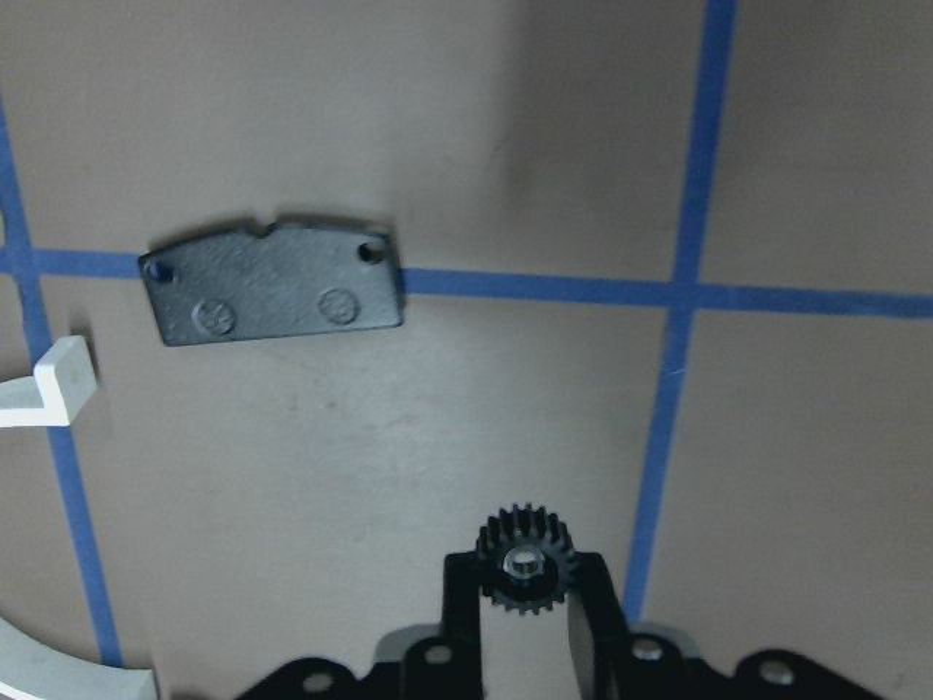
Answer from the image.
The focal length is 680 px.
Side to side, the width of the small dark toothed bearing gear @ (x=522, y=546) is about 2.1cm.
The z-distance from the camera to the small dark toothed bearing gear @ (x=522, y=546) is 14.7cm.
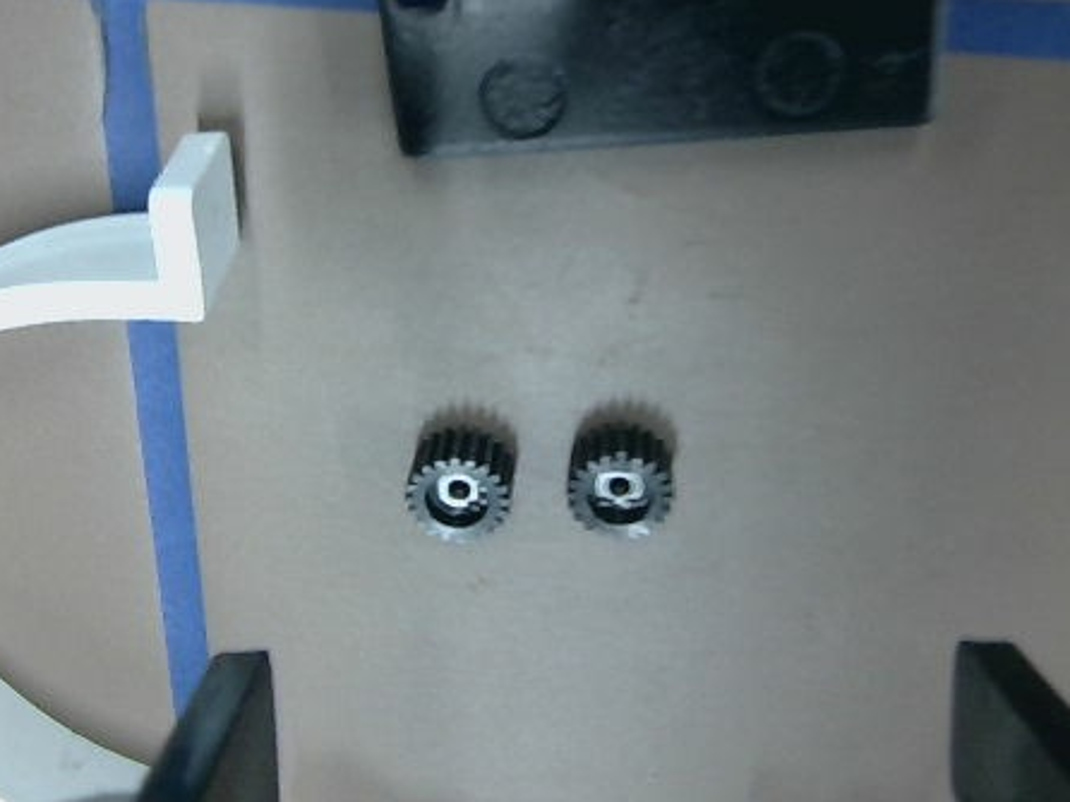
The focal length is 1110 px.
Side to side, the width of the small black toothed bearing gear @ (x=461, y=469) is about 2.1cm.
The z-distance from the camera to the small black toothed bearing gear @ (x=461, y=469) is 21.8cm.
